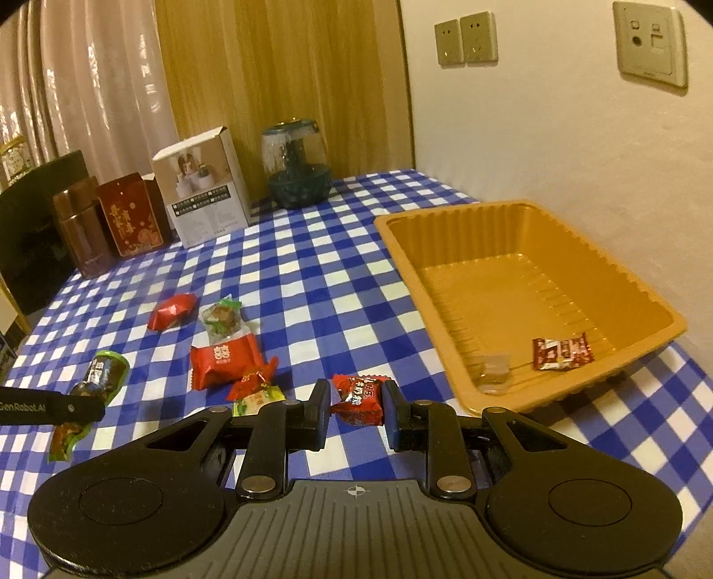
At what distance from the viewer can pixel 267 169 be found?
0.564 m

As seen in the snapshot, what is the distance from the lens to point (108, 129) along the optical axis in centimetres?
103.7

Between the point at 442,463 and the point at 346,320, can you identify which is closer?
the point at 442,463

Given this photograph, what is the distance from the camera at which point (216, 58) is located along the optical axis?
48.0 cm

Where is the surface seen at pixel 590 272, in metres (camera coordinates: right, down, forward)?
(0.238, -0.036, 0.275)

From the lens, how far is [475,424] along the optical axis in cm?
8.6

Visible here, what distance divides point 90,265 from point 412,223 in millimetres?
616

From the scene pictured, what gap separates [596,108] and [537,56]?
0.113 metres

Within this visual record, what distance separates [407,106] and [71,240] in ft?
2.544

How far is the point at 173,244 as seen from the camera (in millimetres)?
588

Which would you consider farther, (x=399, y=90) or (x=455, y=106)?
(x=399, y=90)

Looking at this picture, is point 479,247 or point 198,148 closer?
point 479,247

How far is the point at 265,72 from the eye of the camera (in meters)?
0.530

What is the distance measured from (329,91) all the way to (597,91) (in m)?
0.526

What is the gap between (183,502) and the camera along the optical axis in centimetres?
4.7

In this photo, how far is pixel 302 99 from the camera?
0.587 metres

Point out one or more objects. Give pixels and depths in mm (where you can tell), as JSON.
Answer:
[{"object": "dark red candy", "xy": [562, 353], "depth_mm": 237}, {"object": "orange tray", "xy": [668, 325]}, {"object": "small red candy packet", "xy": [358, 397], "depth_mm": 132}]

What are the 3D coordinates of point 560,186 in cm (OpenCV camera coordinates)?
(26.7, -15.6, 35.1)
